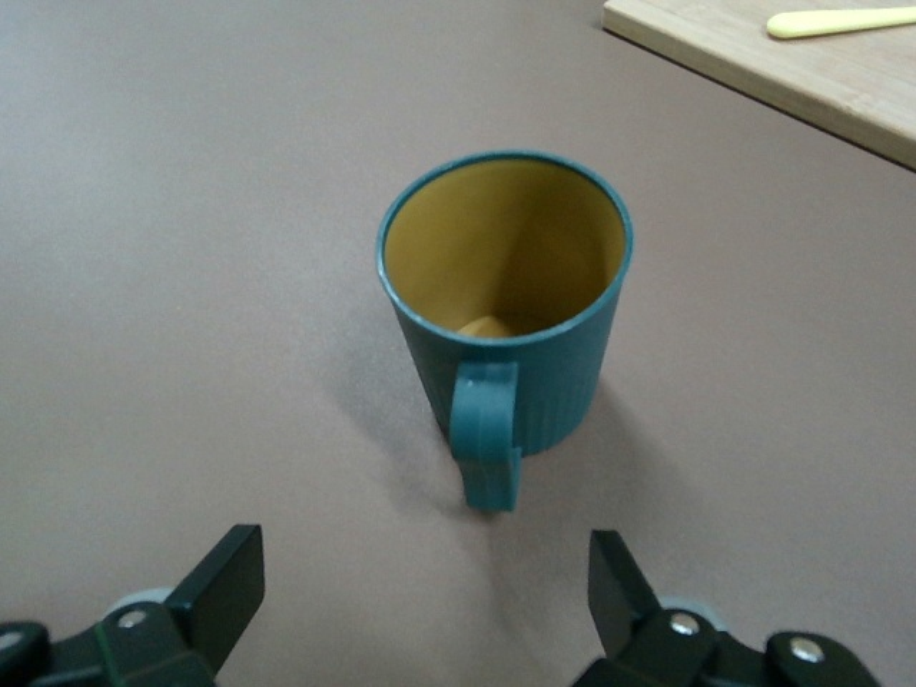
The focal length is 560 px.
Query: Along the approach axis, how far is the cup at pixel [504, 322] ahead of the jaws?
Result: 4.6 inches.
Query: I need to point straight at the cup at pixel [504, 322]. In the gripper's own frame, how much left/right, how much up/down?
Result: Right 1.2 inches, then up 2.6 inches.
